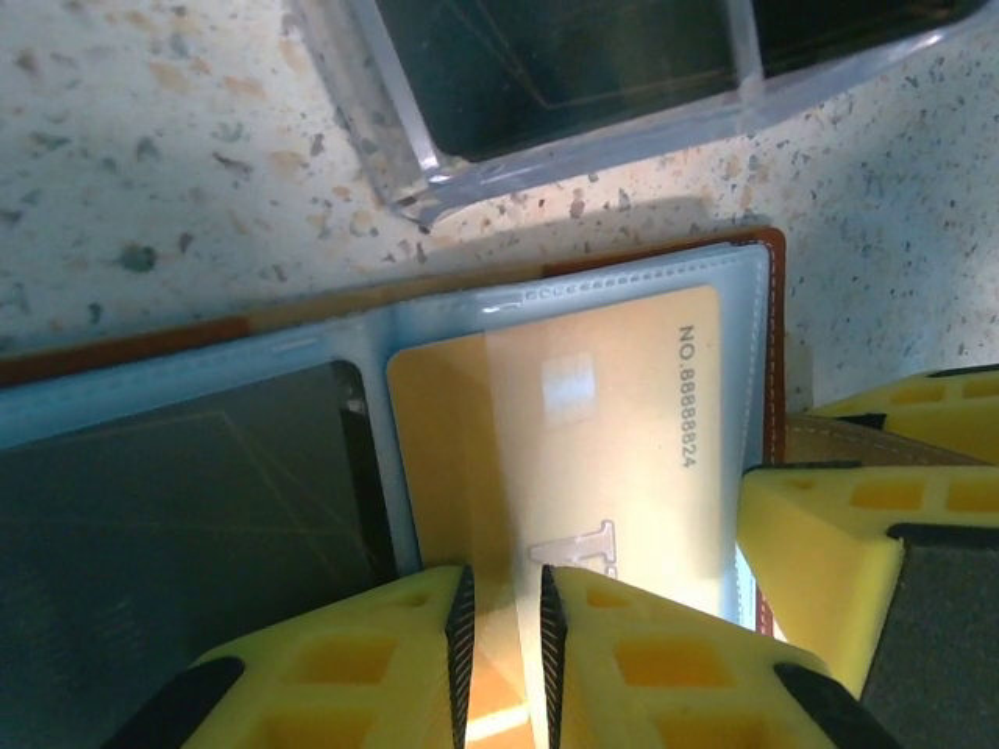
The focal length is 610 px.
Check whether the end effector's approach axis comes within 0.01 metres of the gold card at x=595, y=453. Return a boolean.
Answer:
False
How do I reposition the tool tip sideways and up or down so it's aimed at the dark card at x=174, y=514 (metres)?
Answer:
0.040 metres to the left and 0.025 metres up
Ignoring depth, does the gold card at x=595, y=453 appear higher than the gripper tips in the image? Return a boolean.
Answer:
True
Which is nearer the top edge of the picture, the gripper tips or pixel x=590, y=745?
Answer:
The gripper tips
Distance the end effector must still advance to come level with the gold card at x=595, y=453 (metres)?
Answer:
0.012 metres
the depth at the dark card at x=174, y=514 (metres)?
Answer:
0.071 metres
